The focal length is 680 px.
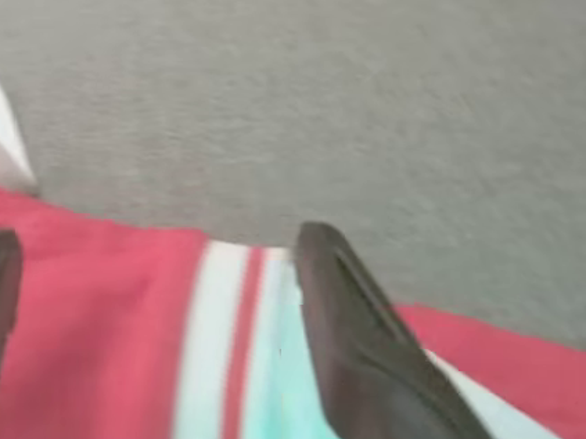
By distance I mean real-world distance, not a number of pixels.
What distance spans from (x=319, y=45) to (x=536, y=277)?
11.0cm

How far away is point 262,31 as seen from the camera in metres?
0.254

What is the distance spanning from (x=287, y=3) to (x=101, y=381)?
18.1cm

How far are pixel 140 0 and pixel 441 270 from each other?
165 millimetres

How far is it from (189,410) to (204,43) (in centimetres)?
15.7

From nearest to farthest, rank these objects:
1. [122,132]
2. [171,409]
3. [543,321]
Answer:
[171,409]
[543,321]
[122,132]

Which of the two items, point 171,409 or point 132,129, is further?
point 132,129

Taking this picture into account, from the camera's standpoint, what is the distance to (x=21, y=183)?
186 mm

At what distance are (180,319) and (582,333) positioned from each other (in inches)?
3.83

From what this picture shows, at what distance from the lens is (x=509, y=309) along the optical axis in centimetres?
18.2

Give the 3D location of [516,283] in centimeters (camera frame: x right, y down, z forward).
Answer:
(5.5, 1.6, 18.7)

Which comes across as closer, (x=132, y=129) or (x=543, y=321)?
(x=543, y=321)

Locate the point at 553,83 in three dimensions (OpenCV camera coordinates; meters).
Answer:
(0.081, -0.044, 0.237)

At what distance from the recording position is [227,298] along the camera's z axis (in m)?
0.149

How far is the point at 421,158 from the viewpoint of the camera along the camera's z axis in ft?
0.697

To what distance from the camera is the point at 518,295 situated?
0.185m

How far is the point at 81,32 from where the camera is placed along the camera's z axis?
10.03 inches

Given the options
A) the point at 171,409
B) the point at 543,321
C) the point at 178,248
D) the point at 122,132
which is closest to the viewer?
the point at 171,409

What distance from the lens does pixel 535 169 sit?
21.2cm

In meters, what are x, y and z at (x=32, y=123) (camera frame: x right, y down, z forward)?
(-0.087, -0.032, 0.218)

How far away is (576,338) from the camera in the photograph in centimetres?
17.8

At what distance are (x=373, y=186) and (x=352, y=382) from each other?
123 millimetres
